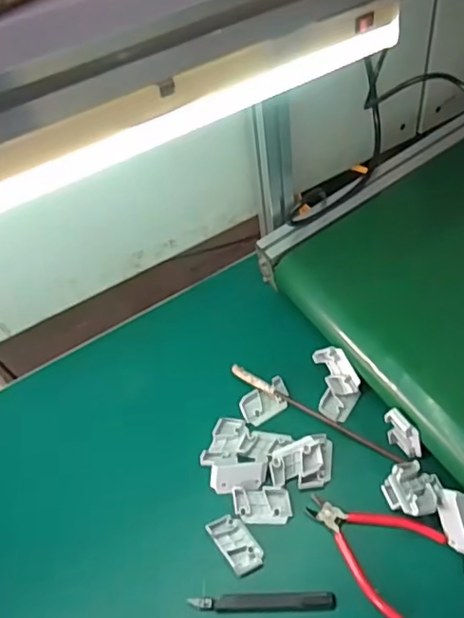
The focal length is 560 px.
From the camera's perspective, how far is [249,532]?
2.060 ft

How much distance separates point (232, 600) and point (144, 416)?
0.344 metres

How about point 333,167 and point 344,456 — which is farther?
point 333,167

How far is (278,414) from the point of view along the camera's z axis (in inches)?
28.14

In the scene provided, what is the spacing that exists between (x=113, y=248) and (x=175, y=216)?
0.097 metres

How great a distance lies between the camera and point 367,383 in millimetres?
688

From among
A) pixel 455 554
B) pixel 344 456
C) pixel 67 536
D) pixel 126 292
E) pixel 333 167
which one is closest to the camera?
pixel 455 554

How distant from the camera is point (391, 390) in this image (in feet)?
2.117

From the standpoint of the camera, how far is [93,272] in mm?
804

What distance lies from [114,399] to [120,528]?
0.182 meters

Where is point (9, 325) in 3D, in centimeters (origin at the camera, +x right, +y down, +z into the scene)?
(-29.5, 2.2, 78.2)

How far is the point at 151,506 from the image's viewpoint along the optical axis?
84.3 centimetres

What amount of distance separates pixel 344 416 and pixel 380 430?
0.048 metres

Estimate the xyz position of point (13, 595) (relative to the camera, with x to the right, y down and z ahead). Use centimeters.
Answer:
(-26.5, 35.1, 71.8)

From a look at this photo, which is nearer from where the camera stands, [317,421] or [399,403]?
[399,403]

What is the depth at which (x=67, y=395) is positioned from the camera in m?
0.828

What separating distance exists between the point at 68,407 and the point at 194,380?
0.188 m

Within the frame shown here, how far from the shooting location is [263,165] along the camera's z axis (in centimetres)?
74.5

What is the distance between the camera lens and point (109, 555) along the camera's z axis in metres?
0.800

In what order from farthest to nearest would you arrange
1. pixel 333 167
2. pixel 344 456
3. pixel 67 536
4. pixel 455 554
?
pixel 333 167, pixel 67 536, pixel 344 456, pixel 455 554

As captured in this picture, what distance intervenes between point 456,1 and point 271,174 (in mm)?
373

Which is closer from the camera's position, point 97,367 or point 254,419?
point 254,419

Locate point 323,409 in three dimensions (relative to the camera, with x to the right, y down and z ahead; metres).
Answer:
(0.116, 0.128, 0.706)
